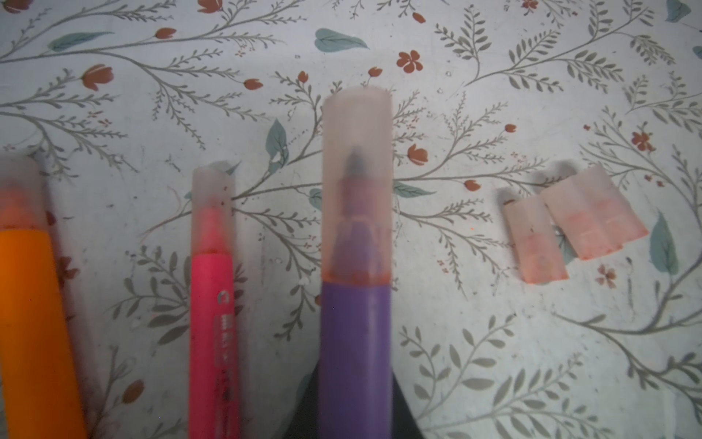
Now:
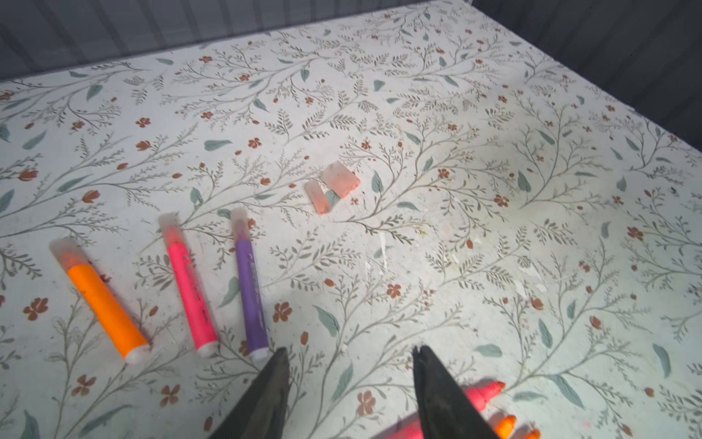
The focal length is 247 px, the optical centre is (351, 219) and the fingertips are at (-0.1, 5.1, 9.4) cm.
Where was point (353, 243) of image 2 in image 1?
[594, 394]
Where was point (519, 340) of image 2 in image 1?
out of view
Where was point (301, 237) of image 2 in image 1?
[474, 327]
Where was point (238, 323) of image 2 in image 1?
out of view
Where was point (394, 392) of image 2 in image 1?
out of view
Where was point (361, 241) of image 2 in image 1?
[616, 397]
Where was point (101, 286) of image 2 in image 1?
[48, 294]
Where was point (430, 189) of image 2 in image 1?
out of view
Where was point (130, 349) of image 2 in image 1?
out of view
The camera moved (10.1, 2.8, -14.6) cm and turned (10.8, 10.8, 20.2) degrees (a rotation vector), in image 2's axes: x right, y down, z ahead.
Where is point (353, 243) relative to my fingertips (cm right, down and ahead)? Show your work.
Same point in image 1: (594, 394)
Lens distortion: small
With the camera's turn undone = (594, 394) rotated by (-10.8, -10.8, -20.2) degrees = (584, 346)
Shift in x = 584 - 353 = 231 px
Pixels from centre = 584 - 351 = 233 px
Depth = (focal length * move right - pixels from centre * move ahead) / shift = (247 * 10.1 - 233 * (-14.6)) / 231 = (2494.7 - (-3401.8)) / 231 = 5896.5 / 231 = 25.5 cm
Right of the camera: about 0.1 cm
Down from the camera: about 2.3 cm
Offset = (right, down, depth) - fingertips = (0.1, 2.3, 25.5) - (-0.1, 5.1, 9.4) = (0.2, -2.8, 16.1) cm
Between the fingers? no
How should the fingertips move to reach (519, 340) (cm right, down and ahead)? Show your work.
Same point in image 1: out of view, so can't triangulate
Depth by eye: about 22.5 cm
Right of the camera: about 15.4 cm
Down from the camera: about 10.4 cm
Offset = (right, down, depth) - fingertips = (15.4, 10.4, 22.5) - (-0.1, 5.1, 9.4) = (15.5, 5.3, 13.1) cm
Between the fingers? no
